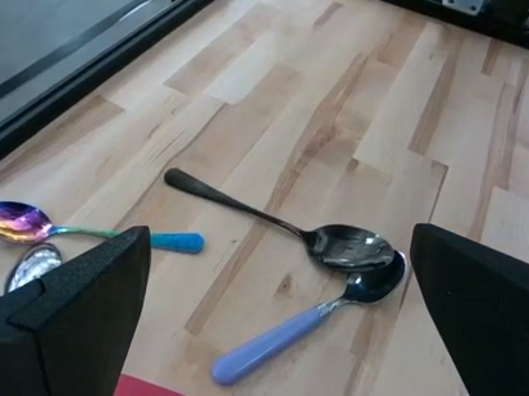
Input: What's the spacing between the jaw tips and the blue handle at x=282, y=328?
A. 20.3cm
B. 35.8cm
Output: A
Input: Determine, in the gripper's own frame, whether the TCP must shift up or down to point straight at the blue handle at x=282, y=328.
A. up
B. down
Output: B
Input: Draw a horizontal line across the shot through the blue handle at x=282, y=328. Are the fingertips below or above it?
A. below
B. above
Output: B
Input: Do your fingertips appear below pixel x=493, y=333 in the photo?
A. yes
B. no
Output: B
